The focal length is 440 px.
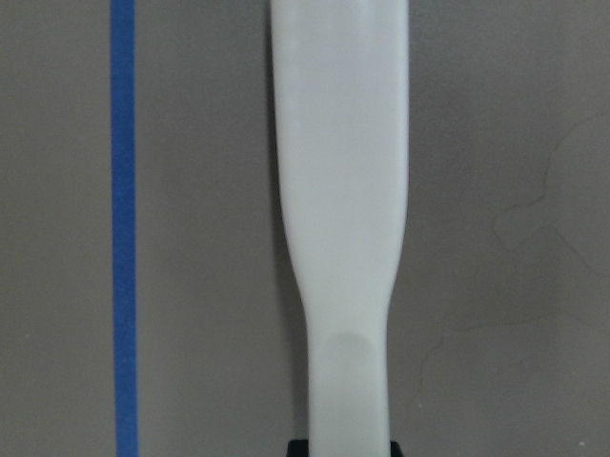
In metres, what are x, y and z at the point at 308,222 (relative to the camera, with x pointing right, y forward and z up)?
(0.001, 0.136, 0.001)

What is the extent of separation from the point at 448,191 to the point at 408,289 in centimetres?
4.3

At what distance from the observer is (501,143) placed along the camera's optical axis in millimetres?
174

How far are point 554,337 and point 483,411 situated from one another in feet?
0.141

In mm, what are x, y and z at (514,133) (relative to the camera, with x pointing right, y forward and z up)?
(82, 173, 37)

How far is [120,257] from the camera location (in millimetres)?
183

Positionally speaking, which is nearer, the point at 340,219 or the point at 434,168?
the point at 340,219

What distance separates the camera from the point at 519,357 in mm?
184

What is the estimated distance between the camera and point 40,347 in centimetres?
18.8

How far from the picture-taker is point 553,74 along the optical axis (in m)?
0.170

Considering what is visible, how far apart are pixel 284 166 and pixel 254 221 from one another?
1.84 inches

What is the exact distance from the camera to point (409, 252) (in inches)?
7.08

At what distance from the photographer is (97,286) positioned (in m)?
0.185

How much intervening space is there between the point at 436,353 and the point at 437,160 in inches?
3.16

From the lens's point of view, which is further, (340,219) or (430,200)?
(430,200)

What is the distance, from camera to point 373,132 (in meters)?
0.134

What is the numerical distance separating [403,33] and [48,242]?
160 mm

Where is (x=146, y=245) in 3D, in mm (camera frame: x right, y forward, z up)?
(-66, 182, -7)

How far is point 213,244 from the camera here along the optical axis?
0.595 ft

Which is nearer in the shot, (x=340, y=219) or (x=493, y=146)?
(x=340, y=219)
